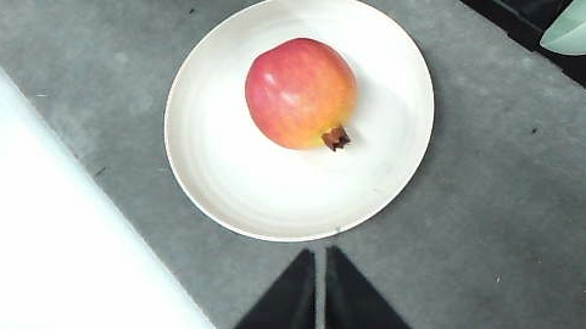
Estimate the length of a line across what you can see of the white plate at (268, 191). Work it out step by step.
Physical size: about 20.0 cm
Opposite edges: (166, 117), (433, 117)
Size in pixels = 433 - 166 = 267 px
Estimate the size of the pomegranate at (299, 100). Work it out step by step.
Physical size: about 7.9 cm
Opposite edges: (297, 148), (303, 37)
Size in pixels = sqrt((303 - 297)^2 + (148 - 37)^2) = 111 px
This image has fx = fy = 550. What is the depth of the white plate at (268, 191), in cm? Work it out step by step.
Distance = focal length * physical size / size in pixels = 550 * 20.0 / 267 = 41.2 cm
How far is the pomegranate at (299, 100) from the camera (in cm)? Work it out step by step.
Distance = focal length * physical size / size in pixels = 550 * 7.9 / 111 = 39.1 cm
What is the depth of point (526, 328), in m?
0.349
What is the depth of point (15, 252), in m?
0.420
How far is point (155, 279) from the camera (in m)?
0.396
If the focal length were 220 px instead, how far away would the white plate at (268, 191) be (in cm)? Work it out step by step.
Distance = focal length * physical size / size in pixels = 220 * 20.0 / 267 = 16.5 cm
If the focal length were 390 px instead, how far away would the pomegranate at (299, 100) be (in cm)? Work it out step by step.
Distance = focal length * physical size / size in pixels = 390 * 7.9 / 111 = 27.8 cm
